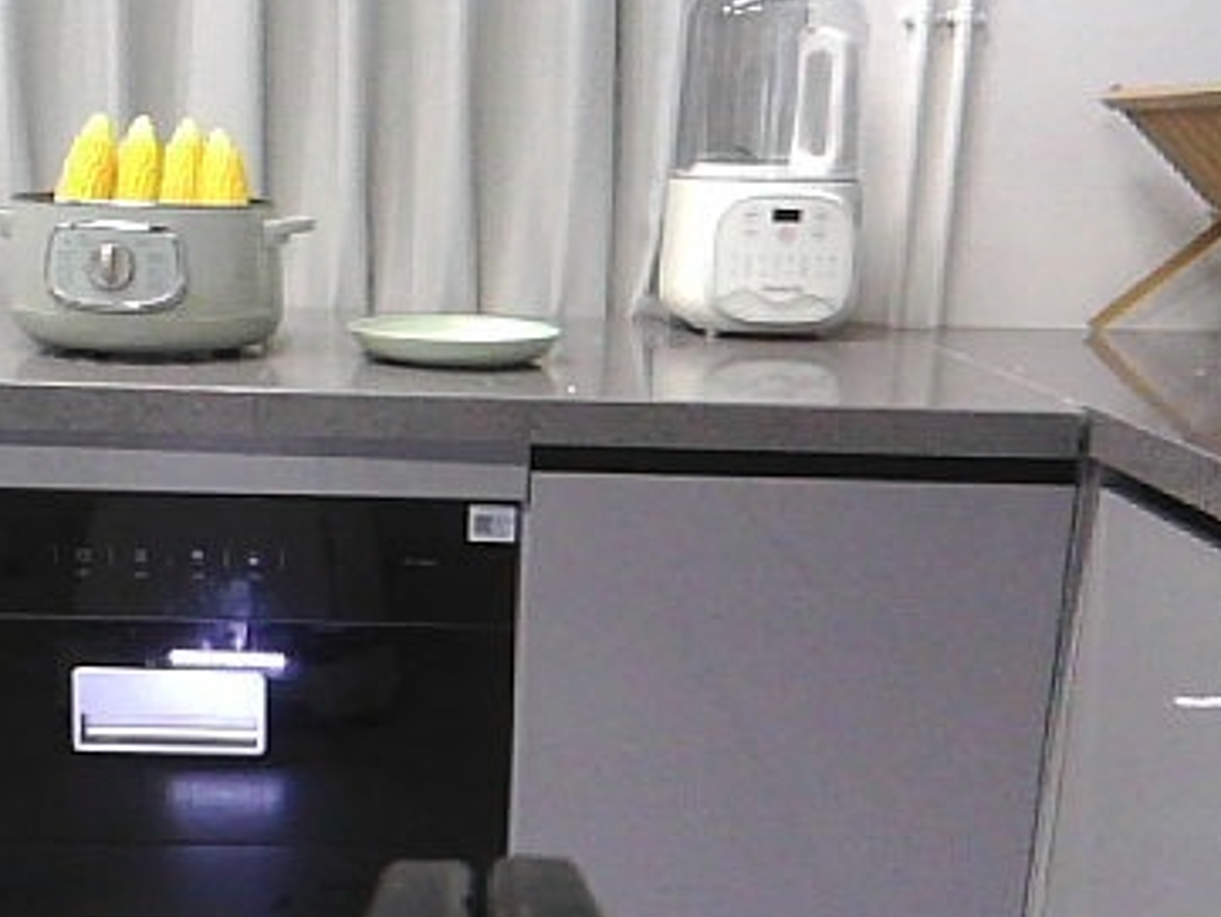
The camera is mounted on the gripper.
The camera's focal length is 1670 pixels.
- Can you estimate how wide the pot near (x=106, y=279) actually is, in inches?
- around 5 inches
